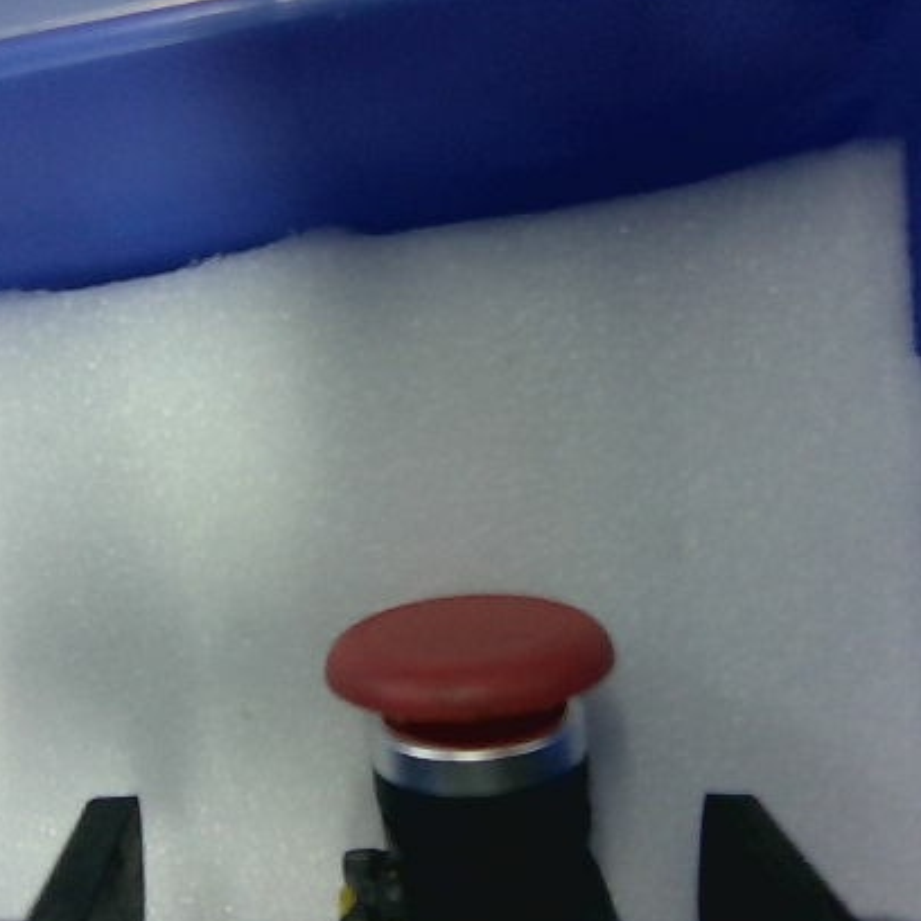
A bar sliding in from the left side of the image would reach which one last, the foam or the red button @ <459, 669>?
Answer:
The red button.
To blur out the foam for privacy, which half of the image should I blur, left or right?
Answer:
Left.
